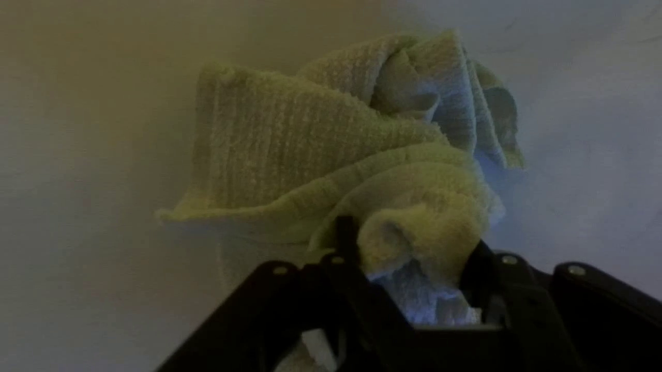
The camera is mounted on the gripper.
Which one is more distant from the lens: the pale yellowish-grey cloth at (x=290, y=149) or the point at (x=359, y=286)? -> pale yellowish-grey cloth at (x=290, y=149)
distance camera the point at (x=510, y=269)
Report lengths in m. Number only. -> 0.119
Assess if the point at (x=103, y=80) is at a larger distance from the camera than the point at (x=415, y=126). Return a boolean. -> True
is the point at (x=645, y=103) more distant from the lens than the point at (x=496, y=346)
Return a boolean. -> True
